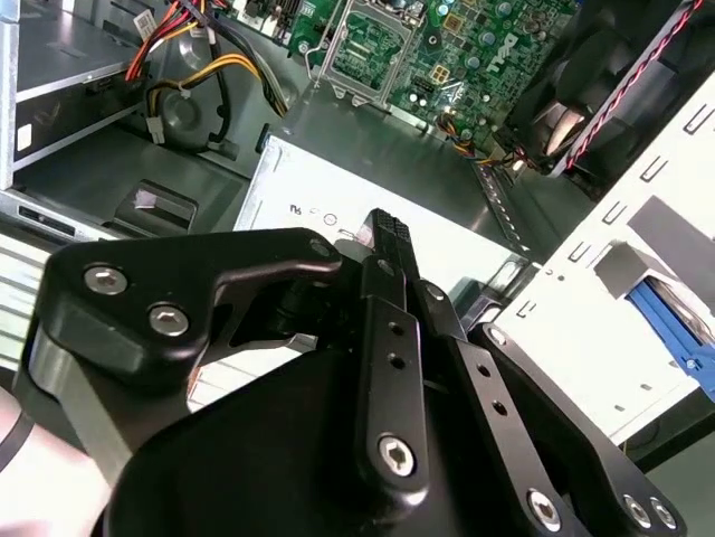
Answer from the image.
(1) how far away is the spot at pixel column 273, row 380 from the camera in this shot
Use a full sentence.
Solution: The spot at pixel column 273, row 380 sits 79 mm from the camera.
(2) How much is the distance from the spot at pixel column 444, row 499 to the spot at pixel column 219, row 141? Use a full sentence.
Solution: The spot at pixel column 444, row 499 and the spot at pixel column 219, row 141 sit about 335 mm from each other.
(3) Give me the range from the camera to the spot at pixel column 487, row 168. Use a full sentence.
Solution: The spot at pixel column 487, row 168 lies at roughly 333 mm from the camera.
(4) Say the depth of the spot at pixel column 670, row 415. Use a full sentence.
Solution: From where the picture was taken, the spot at pixel column 670, row 415 is about 1667 mm away.
